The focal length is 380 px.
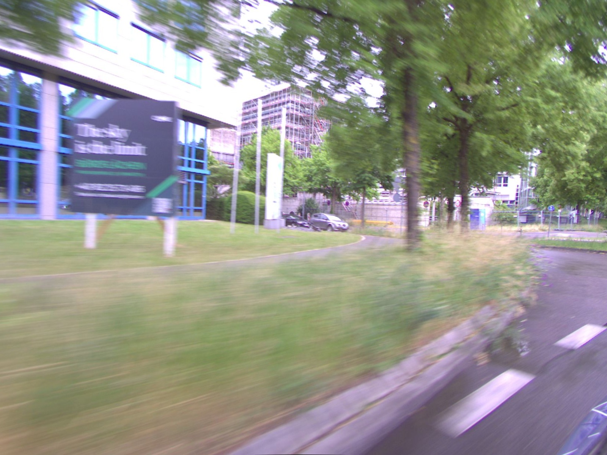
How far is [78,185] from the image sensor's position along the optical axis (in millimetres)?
10098

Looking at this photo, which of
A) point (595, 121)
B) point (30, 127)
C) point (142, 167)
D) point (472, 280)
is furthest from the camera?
point (30, 127)

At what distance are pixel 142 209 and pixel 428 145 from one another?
34.0 feet

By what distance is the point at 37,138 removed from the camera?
17.2m

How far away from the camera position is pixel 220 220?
85.7ft

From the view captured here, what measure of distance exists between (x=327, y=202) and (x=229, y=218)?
22180 millimetres

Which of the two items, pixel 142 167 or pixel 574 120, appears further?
pixel 574 120

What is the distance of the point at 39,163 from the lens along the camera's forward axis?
17444mm

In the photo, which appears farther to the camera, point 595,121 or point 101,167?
point 595,121

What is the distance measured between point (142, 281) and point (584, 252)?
2093 cm

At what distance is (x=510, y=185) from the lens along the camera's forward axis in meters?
64.5

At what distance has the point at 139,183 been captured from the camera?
10051 millimetres

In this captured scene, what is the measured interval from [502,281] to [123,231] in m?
12.7

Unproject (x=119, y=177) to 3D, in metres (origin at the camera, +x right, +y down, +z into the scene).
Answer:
(-4.93, -1.29, 10.04)

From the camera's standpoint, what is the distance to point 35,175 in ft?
57.6

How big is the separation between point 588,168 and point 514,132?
348 inches

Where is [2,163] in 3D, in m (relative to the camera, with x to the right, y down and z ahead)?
(-16.03, -3.29, 19.93)

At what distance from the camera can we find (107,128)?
10024mm

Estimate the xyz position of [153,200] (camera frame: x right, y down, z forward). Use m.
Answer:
(-4.00, -0.69, 10.02)

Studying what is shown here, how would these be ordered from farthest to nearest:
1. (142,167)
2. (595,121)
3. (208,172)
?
(208,172)
(595,121)
(142,167)

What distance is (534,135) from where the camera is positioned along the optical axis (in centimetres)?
1578

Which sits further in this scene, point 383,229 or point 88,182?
point 88,182

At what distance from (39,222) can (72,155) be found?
5.76 metres
